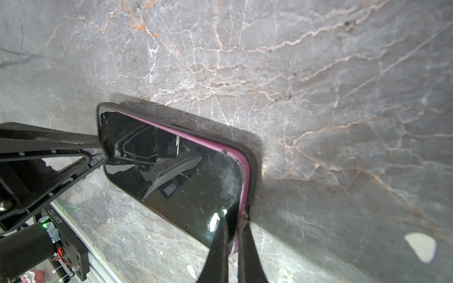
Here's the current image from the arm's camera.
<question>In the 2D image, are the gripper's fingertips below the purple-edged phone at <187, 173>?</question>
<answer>Yes.</answer>
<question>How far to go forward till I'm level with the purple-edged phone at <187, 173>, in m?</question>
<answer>Roughly 0.024 m ahead of the tips.</answer>
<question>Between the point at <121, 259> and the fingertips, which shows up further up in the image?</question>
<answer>In the image, the fingertips appear further up.</answer>
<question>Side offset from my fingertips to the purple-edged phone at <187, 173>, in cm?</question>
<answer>From here, 2.9 cm to the left.</answer>
